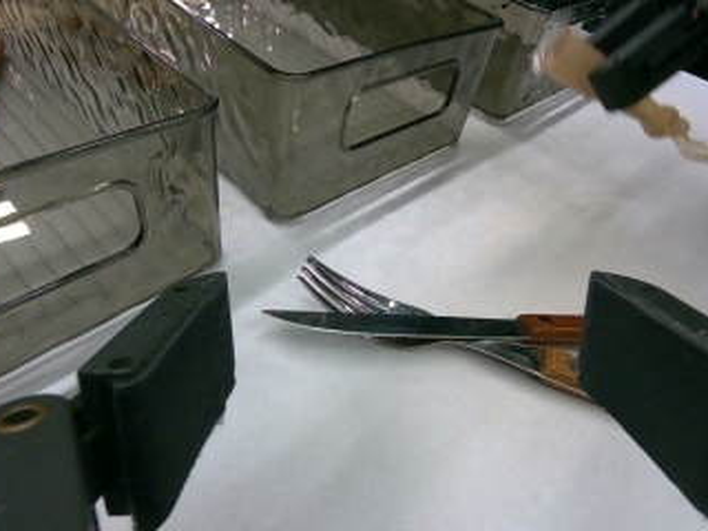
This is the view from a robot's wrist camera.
- the knife located at (421,326) range from camera (centimeters): 19.3
- point (494,410) range from camera (centimeters): 18.3
- point (58,271) range from camera (centimeters): 19.2
